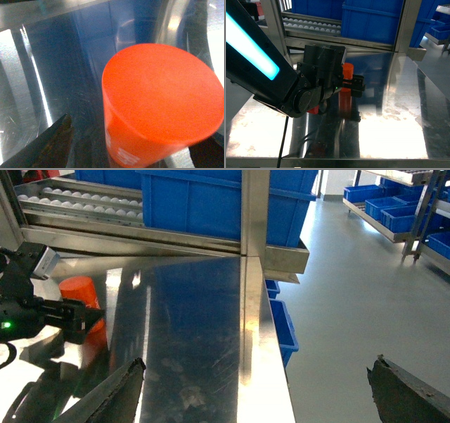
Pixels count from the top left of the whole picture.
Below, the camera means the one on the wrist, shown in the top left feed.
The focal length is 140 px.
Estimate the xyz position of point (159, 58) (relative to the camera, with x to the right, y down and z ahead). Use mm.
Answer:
(20, -13, 63)

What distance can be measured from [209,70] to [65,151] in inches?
3.49

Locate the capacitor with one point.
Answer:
(161, 101)

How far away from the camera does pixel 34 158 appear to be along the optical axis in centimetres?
5.9

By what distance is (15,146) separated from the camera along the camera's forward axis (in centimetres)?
12.7

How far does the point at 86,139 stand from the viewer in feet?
0.41

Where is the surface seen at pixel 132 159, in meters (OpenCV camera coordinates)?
(0.011, 0.043, 0.082)

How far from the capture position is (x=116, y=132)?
0.07m

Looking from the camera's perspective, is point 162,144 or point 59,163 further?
point 59,163

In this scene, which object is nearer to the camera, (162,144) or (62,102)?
(162,144)

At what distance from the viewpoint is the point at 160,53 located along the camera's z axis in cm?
6.5

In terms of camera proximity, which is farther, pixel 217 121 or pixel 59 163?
pixel 59 163

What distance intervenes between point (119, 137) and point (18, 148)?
11.2 centimetres

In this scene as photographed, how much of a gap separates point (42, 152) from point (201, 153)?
83mm

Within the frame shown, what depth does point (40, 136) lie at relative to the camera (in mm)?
73

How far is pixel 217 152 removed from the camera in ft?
0.23

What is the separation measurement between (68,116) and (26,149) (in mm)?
30

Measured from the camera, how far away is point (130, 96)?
0.05m
